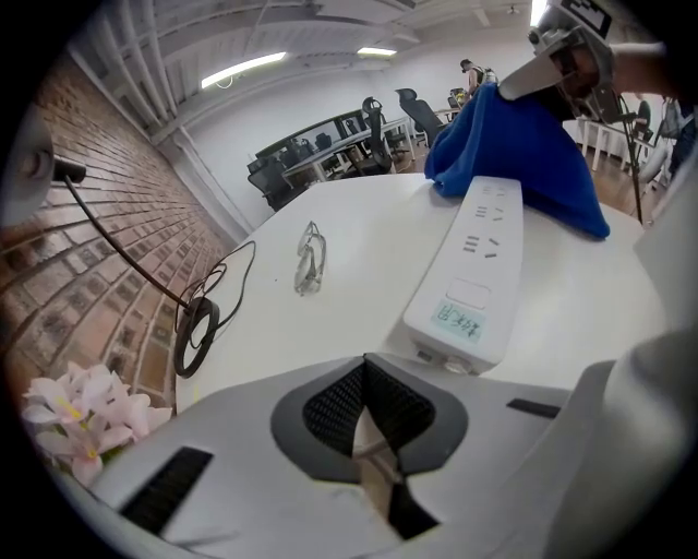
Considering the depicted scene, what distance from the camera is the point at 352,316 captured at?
13.8 cm

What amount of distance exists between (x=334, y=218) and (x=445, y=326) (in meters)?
0.254

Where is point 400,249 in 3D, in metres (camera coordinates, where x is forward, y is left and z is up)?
(0.169, -0.040, 0.024)

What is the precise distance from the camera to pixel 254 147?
2.350 m

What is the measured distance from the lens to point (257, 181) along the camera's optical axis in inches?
80.31

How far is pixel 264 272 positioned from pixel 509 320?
1.001 ft

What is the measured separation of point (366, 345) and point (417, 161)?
3472 mm

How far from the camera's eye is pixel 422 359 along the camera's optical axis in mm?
97

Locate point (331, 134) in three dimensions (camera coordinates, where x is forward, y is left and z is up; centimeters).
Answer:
(327.7, 76.5, 336.7)

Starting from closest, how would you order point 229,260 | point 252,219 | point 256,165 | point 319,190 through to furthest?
point 229,260 → point 319,190 → point 256,165 → point 252,219

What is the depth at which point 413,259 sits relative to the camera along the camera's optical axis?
15.4 centimetres

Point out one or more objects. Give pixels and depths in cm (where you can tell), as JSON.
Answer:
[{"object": "long white power strip", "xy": [476, 273], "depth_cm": 8.5}, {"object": "blue cloth", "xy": [525, 143]}]

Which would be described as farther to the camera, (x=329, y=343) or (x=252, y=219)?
(x=252, y=219)

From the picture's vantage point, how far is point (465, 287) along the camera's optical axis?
83 millimetres

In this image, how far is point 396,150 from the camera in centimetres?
302.7

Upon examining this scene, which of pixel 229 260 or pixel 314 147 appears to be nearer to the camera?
pixel 229 260

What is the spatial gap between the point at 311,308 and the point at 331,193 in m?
0.329

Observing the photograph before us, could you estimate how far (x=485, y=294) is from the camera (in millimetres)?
76
